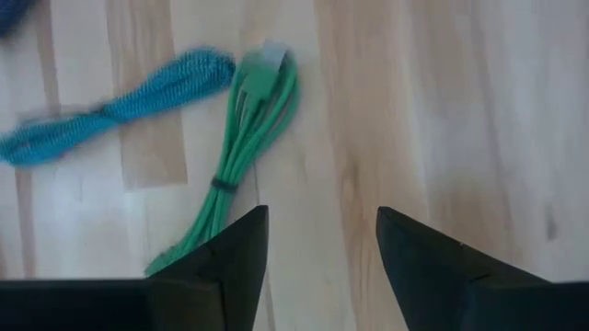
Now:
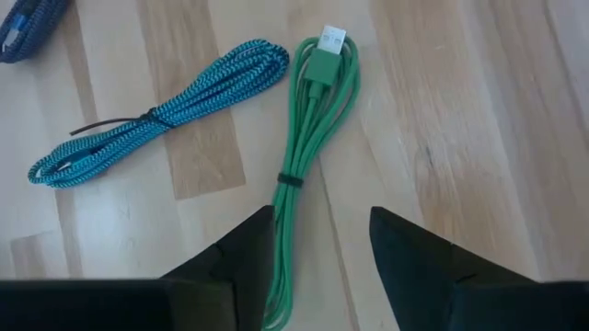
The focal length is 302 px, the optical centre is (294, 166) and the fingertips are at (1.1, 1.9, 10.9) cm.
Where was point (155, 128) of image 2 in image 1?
[108, 123]
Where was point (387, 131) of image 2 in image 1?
[319, 145]
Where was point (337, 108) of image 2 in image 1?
[273, 119]
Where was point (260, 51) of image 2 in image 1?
[207, 62]
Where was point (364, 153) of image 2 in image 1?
[296, 164]
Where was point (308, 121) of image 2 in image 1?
[243, 132]
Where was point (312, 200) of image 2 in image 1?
[244, 203]
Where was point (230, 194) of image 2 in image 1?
[173, 191]
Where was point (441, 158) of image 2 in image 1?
[366, 172]
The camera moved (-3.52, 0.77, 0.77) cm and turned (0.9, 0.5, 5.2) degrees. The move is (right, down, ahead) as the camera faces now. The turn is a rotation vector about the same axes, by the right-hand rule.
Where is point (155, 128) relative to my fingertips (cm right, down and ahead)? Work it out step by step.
In image 1: (108, 123)
Lens distortion: small
With the camera's turn undone = (108, 123) rotated by (-0.9, -0.5, -5.2) degrees = (102, 145)
Shift in x = 102 − 155 = -53 px
Pixels from centre = 102 − 294 = -192 px
Depth = (focal length × move right − pixels from centre × move ahead) ÷ shift = (302 × (-3.52) − (-192) × 0.77) ÷ (-53) = (-1063.04 − (-147.84)) ÷ (-53) = -915.2 ÷ (-53) = 17.3 cm
Right of the camera = (x − centre x) × depth ÷ focal length = (155 − 294) × 17.3 ÷ 302 = -8.0 cm
Down from the camera = (y − centre y) × depth ÷ focal length = (128 − 166) × 17.3 ÷ 302 = -2.2 cm
Offset = (right, down, depth) − fingertips = (-8.0, -2.2, 17.3) − (1.1, 1.9, 10.9) = (-9.1, -4.1, 6.4) cm
Between the fingers? no
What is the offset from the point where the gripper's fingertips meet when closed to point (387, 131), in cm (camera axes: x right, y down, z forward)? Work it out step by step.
In image 1: (319, 145)
Lens distortion: small
With the camera's turn undone = (319, 145) rotated by (-0.9, -0.5, -5.2) degrees = (315, 148)
Shift in x = 315 − 387 = -72 px
Pixels from centre = 315 − 294 = 21 px
Depth = (focal length × move right − pixels from centre × move ahead) ÷ shift = (302 × (-3.52) − 21 × 0.77) ÷ (-72) = (-1063.04 − 16.17) ÷ (-72) = -1079.21 ÷ (-72) = 15.0 cm
Right of the camera = (x − centre x) × depth ÷ focal length = (387 − 294) × 15.0 ÷ 302 = 4.6 cm
Down from the camera = (y − centre y) × depth ÷ focal length = (131 − 166) × 15.0 ÷ 302 = -1.7 cm
Offset = (right, down, depth) − fingertips = (4.6, -1.7, 15.0) − (1.1, 1.9, 10.9) = (3.5, -3.6, 4.1) cm
Between the fingers? no
